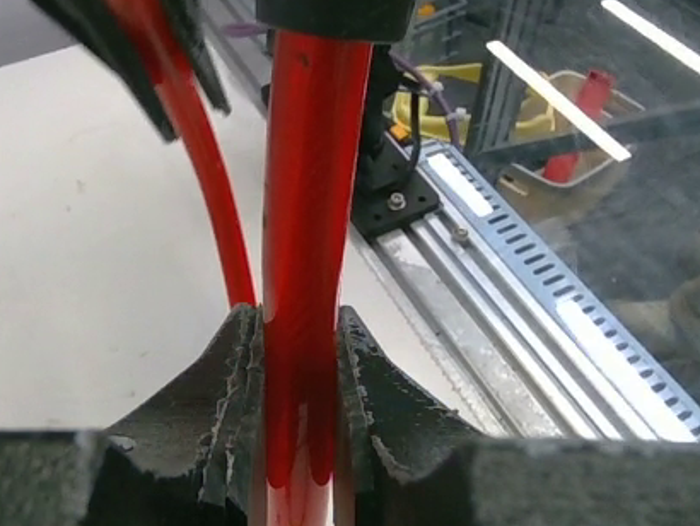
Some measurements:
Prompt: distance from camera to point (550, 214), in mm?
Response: Around 528 mm.

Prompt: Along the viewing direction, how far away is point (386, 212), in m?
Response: Around 0.516 m.

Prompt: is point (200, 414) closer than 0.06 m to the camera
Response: No.

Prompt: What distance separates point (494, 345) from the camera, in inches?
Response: Around 17.9 in.

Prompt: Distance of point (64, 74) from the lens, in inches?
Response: Around 24.3 in.

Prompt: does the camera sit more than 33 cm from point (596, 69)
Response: Yes.

